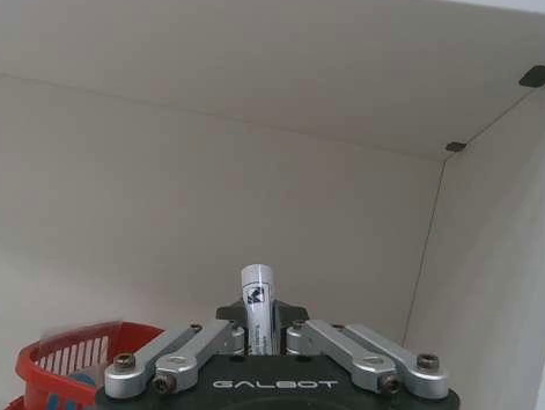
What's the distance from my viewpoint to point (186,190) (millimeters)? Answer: 438 millimeters
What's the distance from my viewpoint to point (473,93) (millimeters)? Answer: 267 millimeters
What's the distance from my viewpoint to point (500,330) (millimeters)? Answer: 215 millimeters
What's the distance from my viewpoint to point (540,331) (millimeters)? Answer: 179 millimeters
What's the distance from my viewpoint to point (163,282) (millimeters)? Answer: 430 millimeters
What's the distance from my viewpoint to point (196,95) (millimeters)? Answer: 392 millimeters
